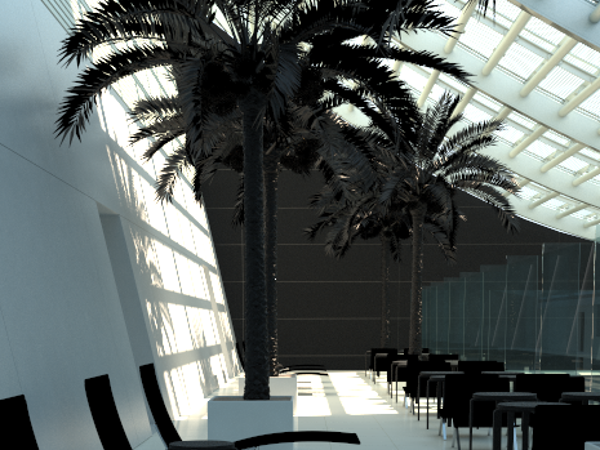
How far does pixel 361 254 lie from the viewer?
38369mm

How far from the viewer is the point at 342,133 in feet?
63.2

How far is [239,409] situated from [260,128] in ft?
11.0

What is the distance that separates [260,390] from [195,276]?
1506 cm

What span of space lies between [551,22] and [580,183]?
1207cm

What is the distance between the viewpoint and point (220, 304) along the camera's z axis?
34.6 metres

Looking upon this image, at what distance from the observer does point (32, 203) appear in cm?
1160

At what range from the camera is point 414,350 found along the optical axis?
26.7m

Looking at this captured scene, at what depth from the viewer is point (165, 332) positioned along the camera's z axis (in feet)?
64.7

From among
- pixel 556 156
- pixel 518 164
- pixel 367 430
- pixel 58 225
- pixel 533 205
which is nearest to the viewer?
pixel 58 225

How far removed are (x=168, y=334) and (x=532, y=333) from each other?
631cm

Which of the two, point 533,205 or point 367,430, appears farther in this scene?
point 533,205

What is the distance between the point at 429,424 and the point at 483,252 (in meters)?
21.8

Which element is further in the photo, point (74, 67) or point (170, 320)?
point (170, 320)

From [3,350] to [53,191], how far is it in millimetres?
4092

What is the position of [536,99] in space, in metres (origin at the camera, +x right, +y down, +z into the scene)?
(5.19, -2.67, 25.93)

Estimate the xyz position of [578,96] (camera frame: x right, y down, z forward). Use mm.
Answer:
(5686, -2549, 24065)

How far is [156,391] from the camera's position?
35.8 ft

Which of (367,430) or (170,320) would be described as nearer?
(367,430)

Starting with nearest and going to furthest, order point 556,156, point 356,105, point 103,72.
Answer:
point 103,72 < point 356,105 < point 556,156

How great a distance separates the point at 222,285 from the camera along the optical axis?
125 ft

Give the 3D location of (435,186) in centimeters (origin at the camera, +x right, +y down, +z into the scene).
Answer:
(303, -82, 2595)

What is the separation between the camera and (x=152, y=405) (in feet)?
34.1
